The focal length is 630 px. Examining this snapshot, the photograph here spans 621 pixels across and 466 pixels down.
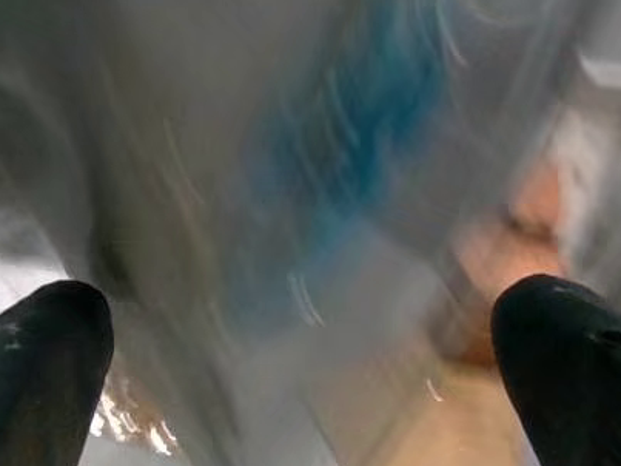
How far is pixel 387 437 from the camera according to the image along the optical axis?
793 millimetres

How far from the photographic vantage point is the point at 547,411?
0.085 m

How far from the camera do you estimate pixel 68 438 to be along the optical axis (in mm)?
76

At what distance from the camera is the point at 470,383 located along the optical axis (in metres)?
0.833

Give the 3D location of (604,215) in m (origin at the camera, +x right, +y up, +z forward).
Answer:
(0.426, 0.023, 0.947)

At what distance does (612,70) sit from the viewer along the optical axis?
3.381 ft

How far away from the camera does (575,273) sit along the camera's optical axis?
904 mm

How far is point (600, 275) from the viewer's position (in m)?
0.897

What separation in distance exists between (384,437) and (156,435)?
0.296 metres

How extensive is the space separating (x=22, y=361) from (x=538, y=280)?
73 millimetres

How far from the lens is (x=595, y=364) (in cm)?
7.4

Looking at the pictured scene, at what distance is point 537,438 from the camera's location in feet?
0.289

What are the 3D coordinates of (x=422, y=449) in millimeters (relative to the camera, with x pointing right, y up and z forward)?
(141, -273, 783)

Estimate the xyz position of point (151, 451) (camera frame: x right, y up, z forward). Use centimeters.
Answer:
(-20.6, -28.4, 78.5)
